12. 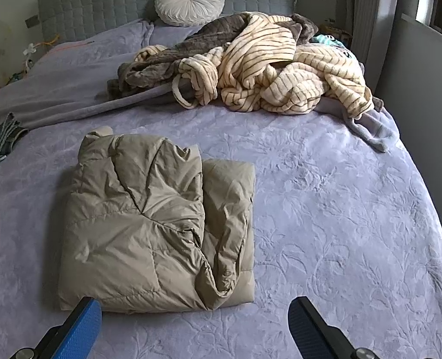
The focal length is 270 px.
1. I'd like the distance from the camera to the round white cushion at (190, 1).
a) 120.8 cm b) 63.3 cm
a
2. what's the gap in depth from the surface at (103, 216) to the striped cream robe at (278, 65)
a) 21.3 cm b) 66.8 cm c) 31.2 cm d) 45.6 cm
c
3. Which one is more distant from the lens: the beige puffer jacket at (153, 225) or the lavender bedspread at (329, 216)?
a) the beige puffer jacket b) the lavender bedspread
b
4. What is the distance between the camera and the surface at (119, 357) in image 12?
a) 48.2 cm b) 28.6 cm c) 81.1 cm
b
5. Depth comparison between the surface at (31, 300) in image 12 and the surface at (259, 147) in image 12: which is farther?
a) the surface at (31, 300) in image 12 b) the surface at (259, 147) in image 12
b
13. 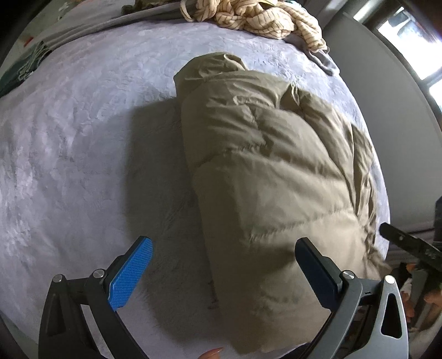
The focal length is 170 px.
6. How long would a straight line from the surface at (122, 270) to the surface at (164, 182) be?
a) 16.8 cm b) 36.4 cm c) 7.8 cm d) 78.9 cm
a
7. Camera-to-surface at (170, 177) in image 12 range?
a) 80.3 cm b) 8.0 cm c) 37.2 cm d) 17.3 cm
c
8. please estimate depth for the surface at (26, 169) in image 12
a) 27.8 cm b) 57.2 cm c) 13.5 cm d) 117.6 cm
b
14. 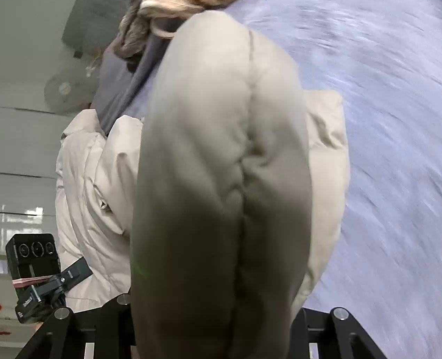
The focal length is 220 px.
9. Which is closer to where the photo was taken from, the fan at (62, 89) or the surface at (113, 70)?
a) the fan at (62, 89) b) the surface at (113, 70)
b
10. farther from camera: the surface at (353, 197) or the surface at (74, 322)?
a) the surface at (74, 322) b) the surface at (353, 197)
b
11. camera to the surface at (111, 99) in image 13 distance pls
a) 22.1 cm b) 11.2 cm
a
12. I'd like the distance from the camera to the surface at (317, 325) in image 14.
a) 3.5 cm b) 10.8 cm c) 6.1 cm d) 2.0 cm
c
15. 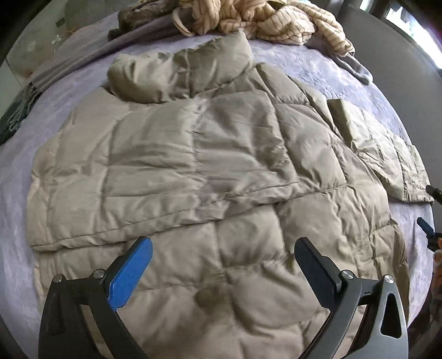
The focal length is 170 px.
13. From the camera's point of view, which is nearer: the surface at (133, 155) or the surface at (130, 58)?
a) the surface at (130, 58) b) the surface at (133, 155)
b
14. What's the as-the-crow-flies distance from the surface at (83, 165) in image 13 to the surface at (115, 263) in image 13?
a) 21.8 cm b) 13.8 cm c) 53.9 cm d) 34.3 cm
a
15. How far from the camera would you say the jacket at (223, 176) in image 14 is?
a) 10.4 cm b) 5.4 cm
b
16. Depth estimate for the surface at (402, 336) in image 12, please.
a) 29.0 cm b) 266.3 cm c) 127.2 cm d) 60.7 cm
a
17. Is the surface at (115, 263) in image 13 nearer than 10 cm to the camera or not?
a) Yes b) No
a
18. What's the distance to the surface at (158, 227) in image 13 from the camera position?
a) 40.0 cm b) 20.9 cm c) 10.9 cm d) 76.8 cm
b
